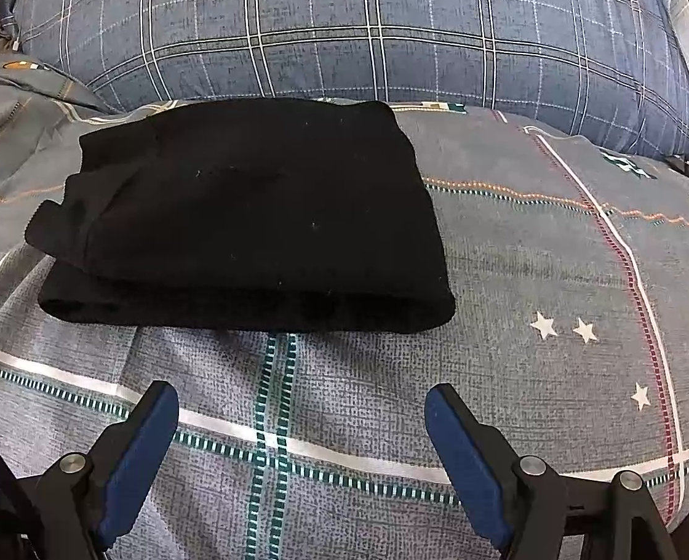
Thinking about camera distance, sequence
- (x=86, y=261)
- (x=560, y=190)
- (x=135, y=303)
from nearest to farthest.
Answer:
(x=86, y=261) → (x=135, y=303) → (x=560, y=190)

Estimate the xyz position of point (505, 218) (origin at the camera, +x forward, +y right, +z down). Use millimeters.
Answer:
(242, 111, -42)

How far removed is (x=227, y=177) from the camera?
153 mm

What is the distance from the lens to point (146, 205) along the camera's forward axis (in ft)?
0.461

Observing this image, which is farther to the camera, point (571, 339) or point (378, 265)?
point (571, 339)

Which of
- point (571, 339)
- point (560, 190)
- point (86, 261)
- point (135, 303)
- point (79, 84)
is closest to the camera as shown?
point (86, 261)

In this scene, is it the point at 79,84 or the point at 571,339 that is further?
the point at 79,84

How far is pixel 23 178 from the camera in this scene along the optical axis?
0.299 meters

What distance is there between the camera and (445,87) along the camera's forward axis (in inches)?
17.69

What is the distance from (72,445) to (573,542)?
235mm

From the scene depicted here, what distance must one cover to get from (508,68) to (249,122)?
416 millimetres

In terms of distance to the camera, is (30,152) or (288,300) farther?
(30,152)

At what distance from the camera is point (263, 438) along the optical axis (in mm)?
146

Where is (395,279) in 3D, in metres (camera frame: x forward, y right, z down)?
(0.146, 0.020, 0.000)

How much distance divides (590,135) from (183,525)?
0.645 metres

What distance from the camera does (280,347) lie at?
0.571 ft

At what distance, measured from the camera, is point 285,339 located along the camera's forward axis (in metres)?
0.177

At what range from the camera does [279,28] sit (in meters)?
0.403

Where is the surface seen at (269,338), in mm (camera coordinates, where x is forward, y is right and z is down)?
(177, -36, 28)

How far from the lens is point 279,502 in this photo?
0.133m

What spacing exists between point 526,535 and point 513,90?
1.746ft

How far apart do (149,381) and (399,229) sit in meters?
0.134

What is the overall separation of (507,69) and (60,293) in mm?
541
